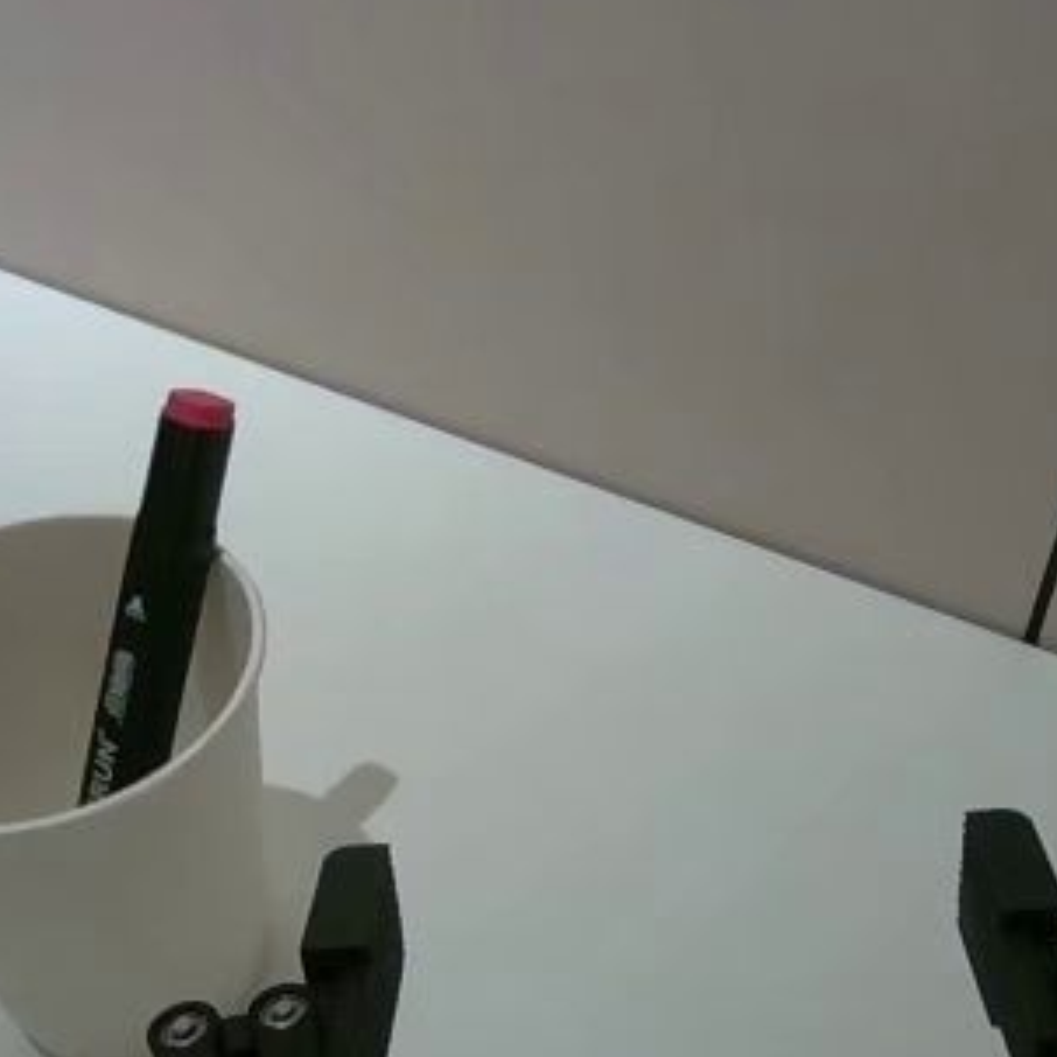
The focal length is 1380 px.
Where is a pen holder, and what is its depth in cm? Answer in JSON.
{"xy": [113, 908], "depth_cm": 28.0}
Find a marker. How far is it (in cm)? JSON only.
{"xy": [176, 530], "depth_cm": 27.4}
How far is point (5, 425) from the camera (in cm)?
52.5
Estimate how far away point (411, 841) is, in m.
0.388
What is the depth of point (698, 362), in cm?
45.0
